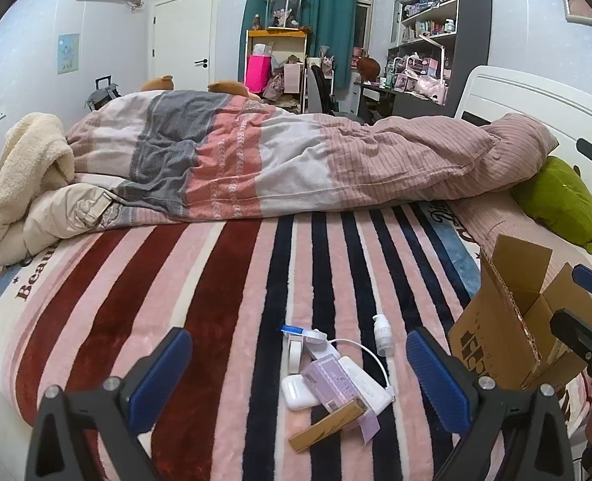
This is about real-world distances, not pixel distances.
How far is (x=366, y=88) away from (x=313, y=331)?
2.164 metres

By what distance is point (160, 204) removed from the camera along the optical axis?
0.478 meters

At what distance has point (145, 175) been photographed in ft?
1.648

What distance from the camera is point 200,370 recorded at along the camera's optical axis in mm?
256

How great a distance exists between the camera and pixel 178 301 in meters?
0.336

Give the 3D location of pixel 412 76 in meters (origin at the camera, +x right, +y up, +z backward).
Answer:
(0.749, 1.081, -1.280)

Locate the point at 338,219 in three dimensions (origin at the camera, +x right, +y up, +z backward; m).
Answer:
(0.094, 0.047, -0.557)

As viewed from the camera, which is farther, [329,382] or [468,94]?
[468,94]

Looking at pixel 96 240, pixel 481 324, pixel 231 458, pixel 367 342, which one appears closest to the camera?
pixel 231 458

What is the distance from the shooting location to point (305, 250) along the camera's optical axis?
456 mm

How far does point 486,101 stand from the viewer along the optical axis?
0.886 m

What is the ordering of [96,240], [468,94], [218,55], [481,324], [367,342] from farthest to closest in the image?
[218,55], [468,94], [96,240], [367,342], [481,324]

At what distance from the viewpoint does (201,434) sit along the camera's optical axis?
0.637 ft

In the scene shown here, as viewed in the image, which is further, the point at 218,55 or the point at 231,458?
the point at 218,55

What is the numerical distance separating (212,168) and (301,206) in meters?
0.203

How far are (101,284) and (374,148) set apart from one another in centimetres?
60.8

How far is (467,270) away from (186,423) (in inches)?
21.56

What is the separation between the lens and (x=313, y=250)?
1.510ft

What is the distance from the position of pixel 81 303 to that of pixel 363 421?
43.5 centimetres

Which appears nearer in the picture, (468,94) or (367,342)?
(367,342)

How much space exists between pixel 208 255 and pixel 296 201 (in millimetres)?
208

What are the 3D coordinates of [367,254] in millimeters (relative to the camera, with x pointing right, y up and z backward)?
(134, -26, -462)

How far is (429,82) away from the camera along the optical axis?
1229mm
